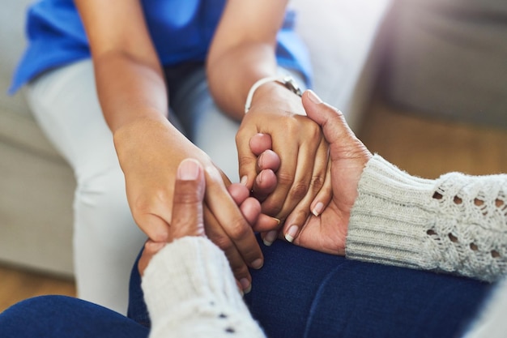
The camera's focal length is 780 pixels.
The silver bracelet is at a depth of 30.0 inches.
